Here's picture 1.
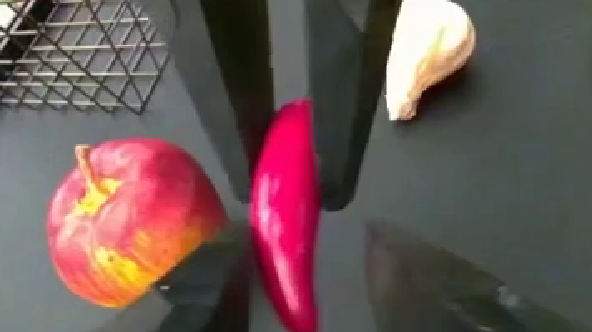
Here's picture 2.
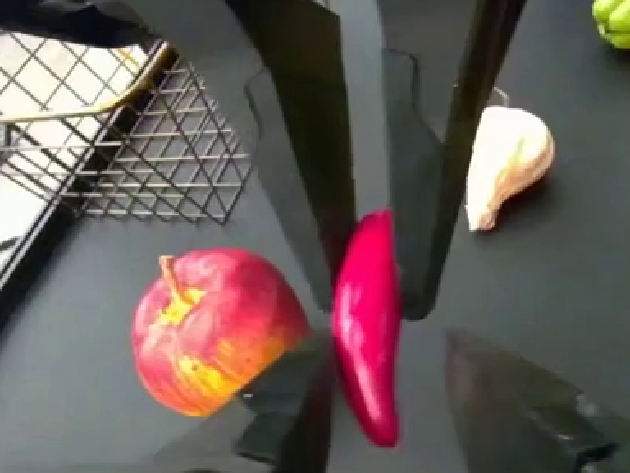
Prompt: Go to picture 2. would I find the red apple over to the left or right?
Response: Left

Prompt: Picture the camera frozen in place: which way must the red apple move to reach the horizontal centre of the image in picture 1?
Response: Right

